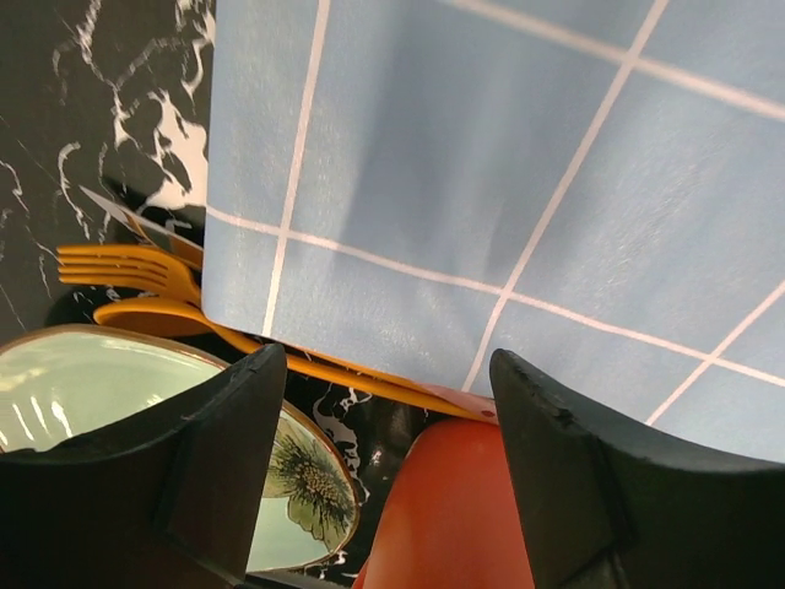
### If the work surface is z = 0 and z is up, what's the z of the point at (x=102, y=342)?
2.3 centimeters.

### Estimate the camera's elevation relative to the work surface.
14.8 centimeters.

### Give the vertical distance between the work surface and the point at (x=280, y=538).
1.6 centimeters.

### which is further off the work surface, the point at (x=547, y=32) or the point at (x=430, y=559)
The point at (x=430, y=559).

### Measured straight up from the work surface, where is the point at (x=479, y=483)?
3.9 centimeters.

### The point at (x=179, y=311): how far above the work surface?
1.8 centimeters.

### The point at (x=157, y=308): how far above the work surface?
2.1 centimeters.

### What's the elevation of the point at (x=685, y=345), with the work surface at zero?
0.0 centimeters.

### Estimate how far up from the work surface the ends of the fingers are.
4.1 centimeters.

